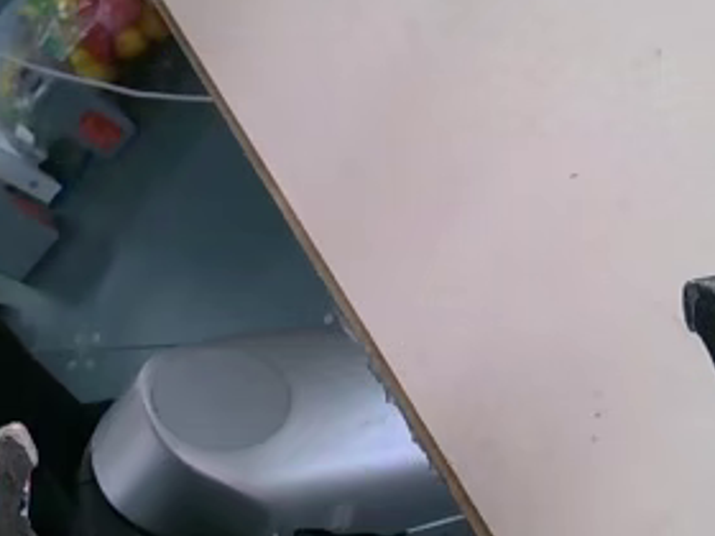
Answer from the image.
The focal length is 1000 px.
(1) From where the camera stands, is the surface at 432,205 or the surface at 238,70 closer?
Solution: surface at 432,205
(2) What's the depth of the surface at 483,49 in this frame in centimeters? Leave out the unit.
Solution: 22.1
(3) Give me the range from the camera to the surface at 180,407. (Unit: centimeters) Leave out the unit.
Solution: 38.6
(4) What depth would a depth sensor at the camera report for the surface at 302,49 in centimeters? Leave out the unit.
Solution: 25.2
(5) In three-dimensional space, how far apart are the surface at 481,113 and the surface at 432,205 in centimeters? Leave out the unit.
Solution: 2.2
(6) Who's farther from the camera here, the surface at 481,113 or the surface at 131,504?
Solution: surface at 131,504
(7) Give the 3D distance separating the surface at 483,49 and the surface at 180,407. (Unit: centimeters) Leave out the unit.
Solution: 21.5
